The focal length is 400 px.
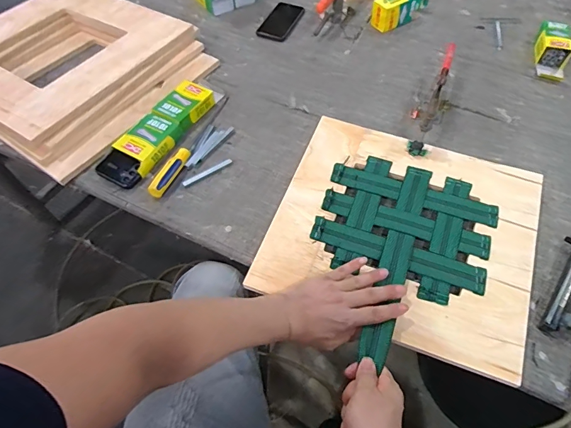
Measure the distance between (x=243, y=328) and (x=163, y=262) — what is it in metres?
0.847

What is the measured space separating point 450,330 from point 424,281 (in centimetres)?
8.1

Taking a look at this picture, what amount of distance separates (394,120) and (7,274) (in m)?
1.220

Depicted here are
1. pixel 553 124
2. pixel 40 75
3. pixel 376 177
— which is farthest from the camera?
pixel 40 75

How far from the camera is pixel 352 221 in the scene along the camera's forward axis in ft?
2.220

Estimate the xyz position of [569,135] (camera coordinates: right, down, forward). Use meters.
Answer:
(0.600, -0.167, 0.798)

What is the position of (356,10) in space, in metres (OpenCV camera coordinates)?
(0.198, -0.563, 1.084)

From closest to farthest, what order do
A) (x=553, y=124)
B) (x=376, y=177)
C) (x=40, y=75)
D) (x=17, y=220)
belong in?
(x=376, y=177), (x=553, y=124), (x=40, y=75), (x=17, y=220)

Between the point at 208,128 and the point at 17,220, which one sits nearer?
the point at 208,128

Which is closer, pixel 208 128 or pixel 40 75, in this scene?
pixel 208 128

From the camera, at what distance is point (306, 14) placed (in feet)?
3.493

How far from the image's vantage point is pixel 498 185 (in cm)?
70.4

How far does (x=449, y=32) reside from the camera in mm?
996

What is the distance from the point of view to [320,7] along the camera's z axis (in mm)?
973

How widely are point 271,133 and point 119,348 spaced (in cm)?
56.1

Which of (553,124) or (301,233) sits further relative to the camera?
(553,124)

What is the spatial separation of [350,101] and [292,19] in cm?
34.3

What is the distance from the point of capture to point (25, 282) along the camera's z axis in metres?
1.256

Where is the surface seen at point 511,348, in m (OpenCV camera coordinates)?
(0.320, 0.190, 0.541)

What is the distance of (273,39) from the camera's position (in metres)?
1.019

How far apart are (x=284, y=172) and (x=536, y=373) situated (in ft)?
1.700

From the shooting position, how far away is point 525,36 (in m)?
0.988

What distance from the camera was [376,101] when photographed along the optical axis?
871mm
